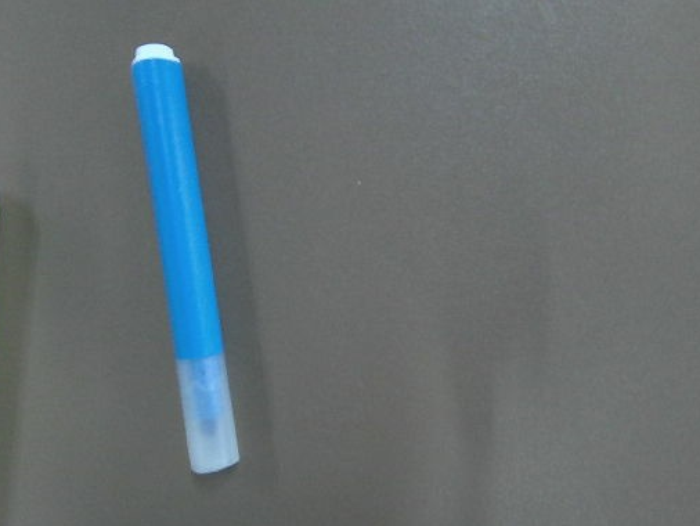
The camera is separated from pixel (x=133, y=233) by 19 cm.
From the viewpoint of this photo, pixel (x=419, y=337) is 19 cm away.
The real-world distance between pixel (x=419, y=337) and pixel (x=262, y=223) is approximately 6 cm.
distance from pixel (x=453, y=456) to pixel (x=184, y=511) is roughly 9 cm
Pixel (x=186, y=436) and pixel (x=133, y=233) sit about 6 cm from each other.
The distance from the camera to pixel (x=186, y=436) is 20 cm.
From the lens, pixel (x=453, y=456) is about 20 cm away.
